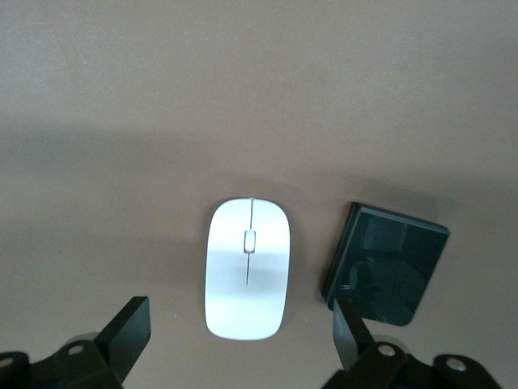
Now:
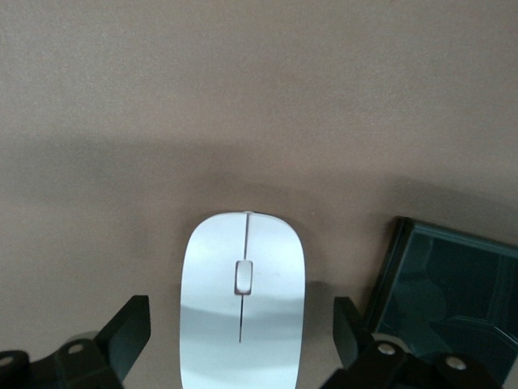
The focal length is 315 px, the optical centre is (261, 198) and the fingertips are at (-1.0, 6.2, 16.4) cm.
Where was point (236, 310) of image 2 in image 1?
[245, 263]
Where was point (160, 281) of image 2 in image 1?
[188, 246]
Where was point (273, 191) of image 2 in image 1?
[268, 184]
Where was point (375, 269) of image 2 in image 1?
[336, 237]
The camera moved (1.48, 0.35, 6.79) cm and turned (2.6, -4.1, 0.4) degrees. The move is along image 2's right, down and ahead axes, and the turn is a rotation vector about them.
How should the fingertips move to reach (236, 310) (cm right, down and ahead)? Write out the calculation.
Match in image 1: (245, 263)
Lens distortion: small
Corrected for the turn = (245, 263) rotated by (-2.6, 4.1, -0.4) degrees = (268, 278)
Shift in x = 268 - 236 = 32 px
Pixels from centre = 268 - 261 = 7 px
Depth = (focal length · move right - pixels from centre · move ahead) / shift = (315 · 1.48 - 7 · 6.79) / 32 = (466.2 - 47.53) / 32 = 418.67 / 32 = 13.1 cm
Right of the camera = (x - centre x) · depth / focal length = (236 - 261) · 13.1 / 315 = -1.0 cm
Down from the camera = (y - centre y) · depth / focal length = (310 - 198) · 13.1 / 315 = 4.7 cm
Offset = (right, down, depth) - fingertips = (-1.0, 4.7, 13.1) - (-1.0, 6.2, 16.4) = (0.0, -1.5, -3.3) cm
If I closed now, would that point be between the fingertips? maybe
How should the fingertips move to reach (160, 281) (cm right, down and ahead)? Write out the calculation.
Match in image 1: (188, 246)
Lens distortion: small
Corrected for the turn = (188, 246) rotated by (-2.6, 4.1, -0.4) degrees = (211, 260)
Shift in x = 211 - 160 = 51 px
Pixels from centre = 211 - 261 = -50 px
Depth = (focal length · move right - pixels from centre · move ahead) / shift = (315 · 1.48 - (-50) · 6.79) / 51 = (466.2 - (-339.5)) / 51 = 805.7 / 51 = 15.8 cm
Right of the camera = (x - centre x) · depth / focal length = (160 - 261) · 15.8 / 315 = -5.1 cm
Down from the camera = (y - centre y) · depth / focal length = (281 - 198) · 15.8 / 315 = 4.2 cm
Offset = (right, down, depth) - fingertips = (-5.1, 4.2, 15.8) - (-1.0, 6.2, 16.4) = (-4.1, -2.0, -0.6) cm
If I closed now, would that point be between the fingertips? no
